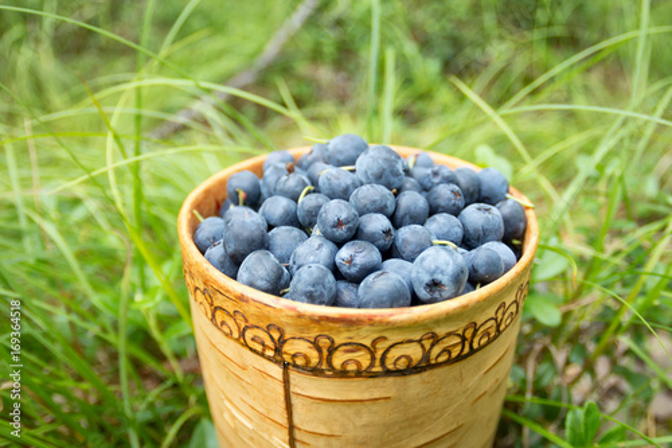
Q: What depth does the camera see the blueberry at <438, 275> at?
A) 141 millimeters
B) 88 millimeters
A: A
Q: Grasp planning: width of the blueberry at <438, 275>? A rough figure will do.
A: 13 millimeters
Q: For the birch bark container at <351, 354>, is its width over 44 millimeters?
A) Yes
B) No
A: A
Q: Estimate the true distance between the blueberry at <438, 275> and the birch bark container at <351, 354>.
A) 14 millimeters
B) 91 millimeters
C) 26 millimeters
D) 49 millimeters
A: C
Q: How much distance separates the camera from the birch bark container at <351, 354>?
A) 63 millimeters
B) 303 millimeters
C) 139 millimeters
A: C
